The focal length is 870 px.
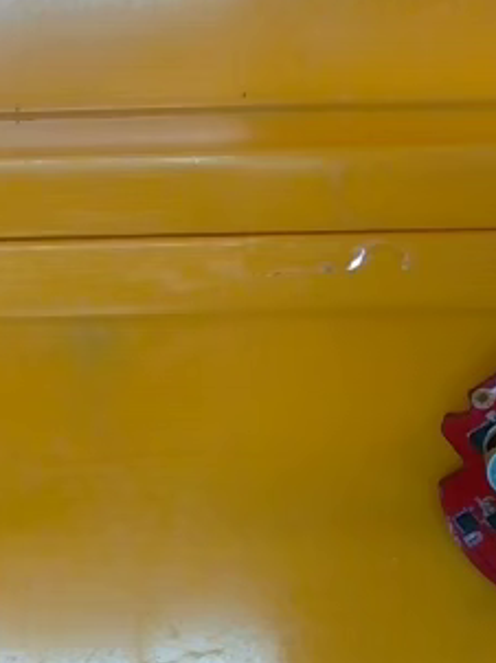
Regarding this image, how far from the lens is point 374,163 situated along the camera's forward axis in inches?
6.22

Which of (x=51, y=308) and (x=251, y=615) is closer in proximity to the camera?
(x=51, y=308)

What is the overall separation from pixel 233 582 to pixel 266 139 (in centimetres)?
13.9

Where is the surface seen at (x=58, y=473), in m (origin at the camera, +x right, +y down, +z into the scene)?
(-0.055, 0.041, 0.250)

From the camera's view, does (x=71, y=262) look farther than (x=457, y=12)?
No

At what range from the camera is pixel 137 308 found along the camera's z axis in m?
0.17

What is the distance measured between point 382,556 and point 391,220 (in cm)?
12.6

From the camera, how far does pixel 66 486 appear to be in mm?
251

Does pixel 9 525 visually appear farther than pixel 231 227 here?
Yes

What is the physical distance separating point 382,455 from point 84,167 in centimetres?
12.3

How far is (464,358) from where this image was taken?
9.15 inches

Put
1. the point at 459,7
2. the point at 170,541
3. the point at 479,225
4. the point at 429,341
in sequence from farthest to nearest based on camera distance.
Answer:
the point at 170,541
the point at 429,341
the point at 459,7
the point at 479,225

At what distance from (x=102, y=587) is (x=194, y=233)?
13.9 centimetres

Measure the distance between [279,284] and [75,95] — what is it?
0.09 meters

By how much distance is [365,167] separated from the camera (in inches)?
6.23

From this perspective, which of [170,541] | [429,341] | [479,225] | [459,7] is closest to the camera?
[479,225]

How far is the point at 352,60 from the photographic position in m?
0.21

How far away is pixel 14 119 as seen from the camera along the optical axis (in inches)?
8.77

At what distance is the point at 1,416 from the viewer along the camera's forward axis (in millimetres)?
246

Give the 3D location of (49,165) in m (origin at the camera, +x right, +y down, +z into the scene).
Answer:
(-0.036, -0.030, 0.163)

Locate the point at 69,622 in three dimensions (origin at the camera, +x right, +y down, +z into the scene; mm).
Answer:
(-56, 91, 263)

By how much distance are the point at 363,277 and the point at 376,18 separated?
81mm

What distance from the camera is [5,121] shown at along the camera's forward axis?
221 mm
